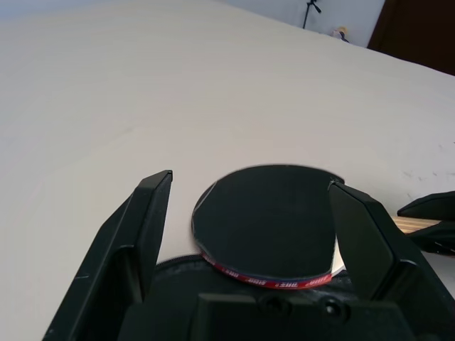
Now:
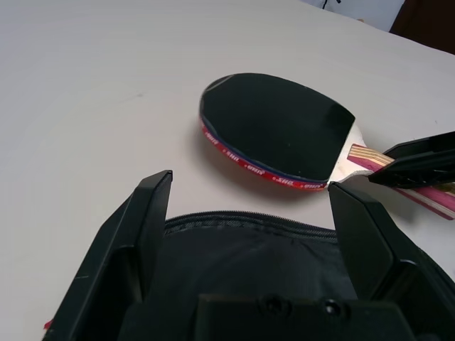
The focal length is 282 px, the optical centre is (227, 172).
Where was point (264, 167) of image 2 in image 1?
moved
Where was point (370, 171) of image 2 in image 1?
hidden
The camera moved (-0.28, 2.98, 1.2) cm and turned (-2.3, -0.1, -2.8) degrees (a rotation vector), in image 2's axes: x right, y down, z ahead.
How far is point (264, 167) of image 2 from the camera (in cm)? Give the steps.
Same point in image 1: it moved, so can't triangulate
Depth ~ 22.9 cm
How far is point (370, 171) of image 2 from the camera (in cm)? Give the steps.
Same point in image 1: hidden, so can't triangulate
Depth ~ 25.9 cm
